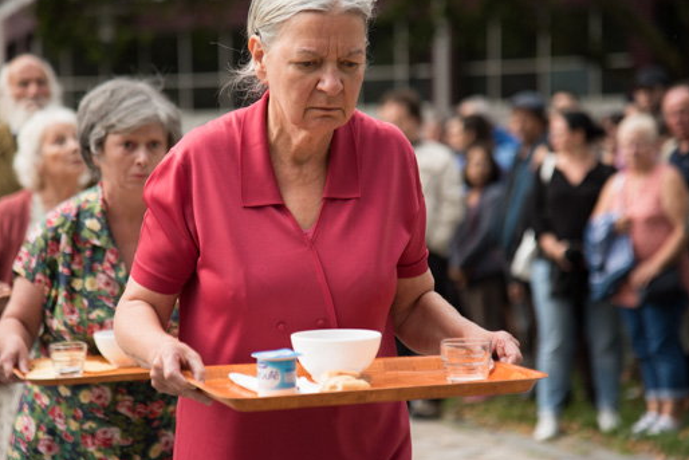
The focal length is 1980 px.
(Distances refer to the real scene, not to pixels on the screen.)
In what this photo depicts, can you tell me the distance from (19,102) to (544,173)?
4161mm

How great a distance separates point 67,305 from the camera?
6.50 m

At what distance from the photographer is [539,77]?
45.4 meters

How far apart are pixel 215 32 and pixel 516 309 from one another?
11.8 meters

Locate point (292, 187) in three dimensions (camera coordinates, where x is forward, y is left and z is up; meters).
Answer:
(4.77, 0.12, 0.10)

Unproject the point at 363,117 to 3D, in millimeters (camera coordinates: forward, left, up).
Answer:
(4947, -49, 282)

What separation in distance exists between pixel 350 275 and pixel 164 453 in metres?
2.09

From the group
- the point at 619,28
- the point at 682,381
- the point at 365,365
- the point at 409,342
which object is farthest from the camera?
the point at 619,28

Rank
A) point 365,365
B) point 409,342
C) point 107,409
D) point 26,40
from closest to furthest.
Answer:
point 365,365
point 409,342
point 107,409
point 26,40

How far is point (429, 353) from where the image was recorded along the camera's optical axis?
17.0ft

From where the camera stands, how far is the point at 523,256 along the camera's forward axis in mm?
14411

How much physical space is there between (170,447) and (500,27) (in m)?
18.4

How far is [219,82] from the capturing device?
53.3 meters

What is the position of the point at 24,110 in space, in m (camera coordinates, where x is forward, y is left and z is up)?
(11.44, 1.85, 0.69)

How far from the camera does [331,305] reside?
15.0 ft

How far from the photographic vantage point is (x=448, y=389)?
421 centimetres

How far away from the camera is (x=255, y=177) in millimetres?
4657

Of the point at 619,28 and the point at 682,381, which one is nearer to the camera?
the point at 682,381

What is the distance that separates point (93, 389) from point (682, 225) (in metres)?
7.21

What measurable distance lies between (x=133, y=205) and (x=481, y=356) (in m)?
2.36

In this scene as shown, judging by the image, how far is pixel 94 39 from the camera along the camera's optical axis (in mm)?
25870

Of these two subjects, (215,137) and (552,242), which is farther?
(552,242)

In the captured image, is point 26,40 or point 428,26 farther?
point 26,40
